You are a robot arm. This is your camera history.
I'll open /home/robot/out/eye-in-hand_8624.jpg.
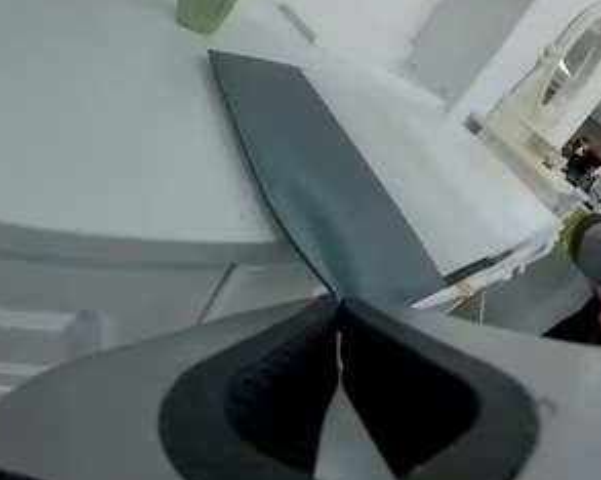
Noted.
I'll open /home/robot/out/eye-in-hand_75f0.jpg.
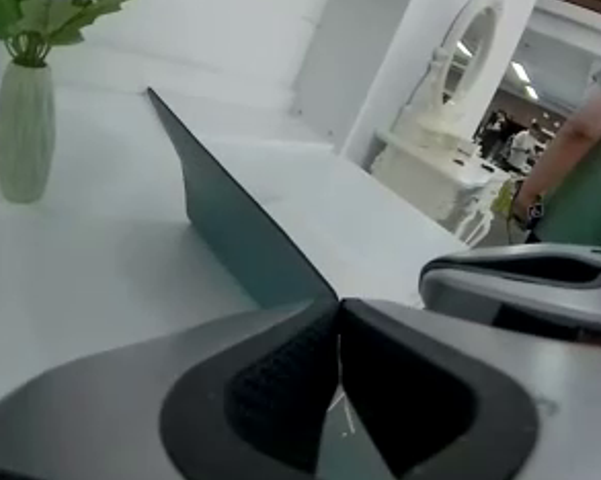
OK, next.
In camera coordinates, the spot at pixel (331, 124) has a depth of 74.5 cm.
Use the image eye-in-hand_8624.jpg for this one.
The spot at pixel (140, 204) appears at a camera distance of 11.3 cm.
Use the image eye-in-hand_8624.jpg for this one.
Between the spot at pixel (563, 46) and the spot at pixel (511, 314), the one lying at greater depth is the spot at pixel (511, 314).
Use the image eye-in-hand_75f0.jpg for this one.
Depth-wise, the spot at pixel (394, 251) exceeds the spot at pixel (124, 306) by 22.9 cm.
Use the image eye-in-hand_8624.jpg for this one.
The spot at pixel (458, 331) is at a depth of 8.2 cm.
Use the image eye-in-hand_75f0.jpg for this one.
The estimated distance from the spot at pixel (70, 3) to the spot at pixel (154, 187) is 23.5 cm.
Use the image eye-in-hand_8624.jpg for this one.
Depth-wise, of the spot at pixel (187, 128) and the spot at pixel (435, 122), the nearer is the spot at pixel (187, 128).
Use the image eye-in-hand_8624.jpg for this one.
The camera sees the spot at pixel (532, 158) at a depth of 100.7 cm.
